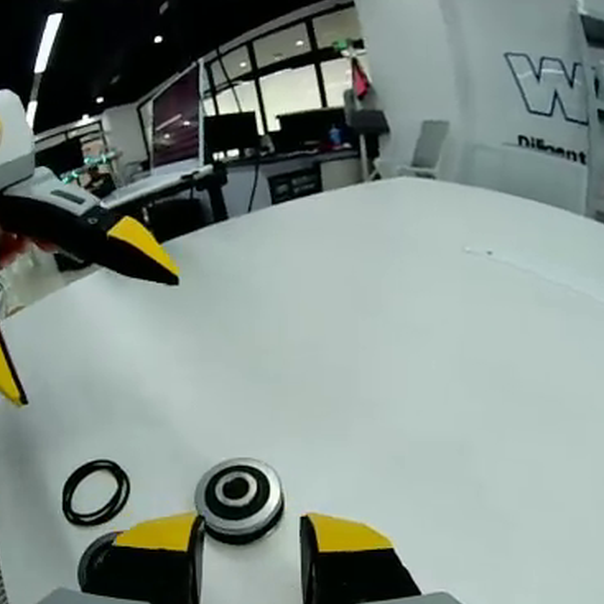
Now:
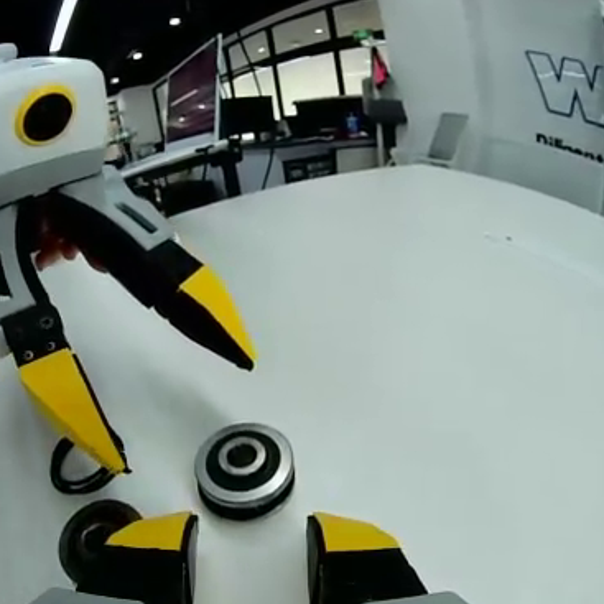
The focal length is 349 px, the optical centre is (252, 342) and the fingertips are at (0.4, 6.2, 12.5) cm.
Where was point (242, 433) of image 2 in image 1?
[236, 468]
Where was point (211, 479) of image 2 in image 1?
[209, 510]
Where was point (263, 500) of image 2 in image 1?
[256, 526]
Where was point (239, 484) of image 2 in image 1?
[234, 514]
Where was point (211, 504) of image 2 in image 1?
[210, 531]
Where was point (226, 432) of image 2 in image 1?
[221, 466]
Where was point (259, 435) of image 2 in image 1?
[250, 469]
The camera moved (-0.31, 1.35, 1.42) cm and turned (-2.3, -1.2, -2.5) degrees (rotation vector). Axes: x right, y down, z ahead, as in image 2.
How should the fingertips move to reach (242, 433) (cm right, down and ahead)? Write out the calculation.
In image 1: (236, 468)
Lens distortion: too large to triangulate
Depth: about 15.1 cm
Right of the camera: about -0.4 cm
Down from the camera: about 4.1 cm
From the fingertips = (right, down, depth) - fingertips = (-0.4, 4.1, 15.1) - (0.4, 6.2, 12.5) = (-0.8, -2.1, 2.6) cm
Would closing now pinch that exact spot? no
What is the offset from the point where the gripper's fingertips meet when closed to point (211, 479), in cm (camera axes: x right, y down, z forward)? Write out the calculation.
In image 1: (209, 510)
Lens distortion: too large to triangulate
Depth: about 13.4 cm
Right of the camera: about -1.7 cm
Down from the camera: about 5.6 cm
From the fingertips = (right, down, depth) - fingertips = (-1.7, 5.6, 13.4) - (0.4, 6.2, 12.5) = (-2.1, -0.6, 0.9) cm
Would closing now pinch that exact spot? maybe
